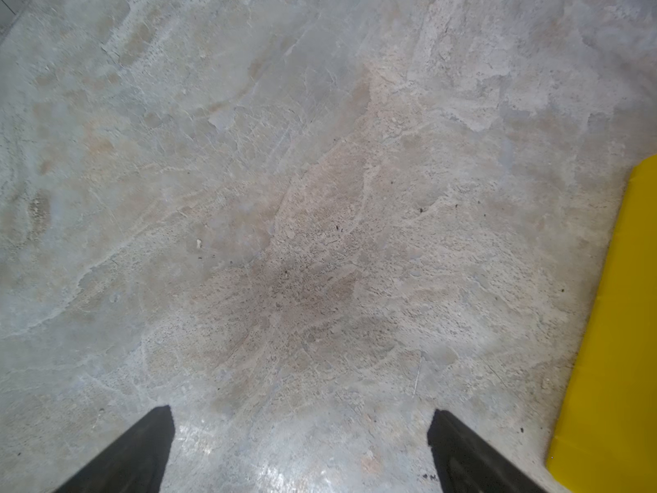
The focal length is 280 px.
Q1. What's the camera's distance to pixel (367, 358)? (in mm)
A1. In camera coordinates, pixel (367, 358) has a depth of 166 millimetres.

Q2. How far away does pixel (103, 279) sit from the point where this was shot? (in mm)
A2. The camera is separated from pixel (103, 279) by 147 millimetres.

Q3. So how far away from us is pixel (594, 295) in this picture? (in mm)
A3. The distance from the camera to pixel (594, 295) comes out to 199 millimetres.

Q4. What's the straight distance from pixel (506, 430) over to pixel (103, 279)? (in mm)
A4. Measured in 3D, the distance from pixel (506, 430) to pixel (103, 279) is 253 millimetres.

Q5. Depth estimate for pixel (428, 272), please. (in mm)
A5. In camera coordinates, pixel (428, 272) has a depth of 180 millimetres.

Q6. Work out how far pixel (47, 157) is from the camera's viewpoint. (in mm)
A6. Along the camera's viewing axis, pixel (47, 157) is 152 millimetres out.

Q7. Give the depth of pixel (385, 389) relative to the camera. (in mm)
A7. Judging by eye, pixel (385, 389) is 165 millimetres from the camera.

